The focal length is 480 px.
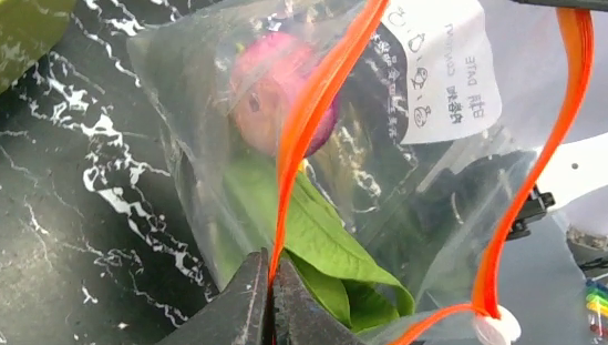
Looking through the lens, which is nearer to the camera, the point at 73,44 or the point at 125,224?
the point at 125,224

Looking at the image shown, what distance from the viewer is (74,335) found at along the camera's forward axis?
1.100 ft

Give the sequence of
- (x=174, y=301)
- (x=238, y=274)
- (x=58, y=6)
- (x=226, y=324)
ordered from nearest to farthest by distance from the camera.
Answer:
(x=226, y=324)
(x=238, y=274)
(x=58, y=6)
(x=174, y=301)

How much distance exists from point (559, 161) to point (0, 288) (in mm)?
498

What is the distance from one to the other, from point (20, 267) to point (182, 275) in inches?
4.91

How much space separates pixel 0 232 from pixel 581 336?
75.2 centimetres

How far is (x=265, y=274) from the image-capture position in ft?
0.40

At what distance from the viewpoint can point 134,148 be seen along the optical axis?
1.397 feet

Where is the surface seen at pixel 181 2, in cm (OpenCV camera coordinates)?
(-13.5, -18.5, 52.8)

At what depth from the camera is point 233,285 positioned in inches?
4.43

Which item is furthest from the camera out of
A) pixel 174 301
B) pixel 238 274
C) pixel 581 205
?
pixel 581 205

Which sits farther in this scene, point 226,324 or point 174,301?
point 174,301

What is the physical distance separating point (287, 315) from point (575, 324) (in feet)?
2.48

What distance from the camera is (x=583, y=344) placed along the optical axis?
2.276 ft

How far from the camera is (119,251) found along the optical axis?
1.246 feet

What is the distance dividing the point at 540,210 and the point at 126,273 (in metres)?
0.38

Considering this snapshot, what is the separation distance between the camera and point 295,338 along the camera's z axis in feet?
0.27

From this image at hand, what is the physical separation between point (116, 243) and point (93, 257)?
2.2cm

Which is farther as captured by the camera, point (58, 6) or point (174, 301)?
point (174, 301)

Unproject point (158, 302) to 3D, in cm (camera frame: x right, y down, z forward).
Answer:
(-11.9, 10.6, 38.1)

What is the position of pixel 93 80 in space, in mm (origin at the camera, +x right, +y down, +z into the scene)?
(-191, -84, 430)

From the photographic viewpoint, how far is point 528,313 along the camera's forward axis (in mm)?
653

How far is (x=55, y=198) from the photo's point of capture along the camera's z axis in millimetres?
369
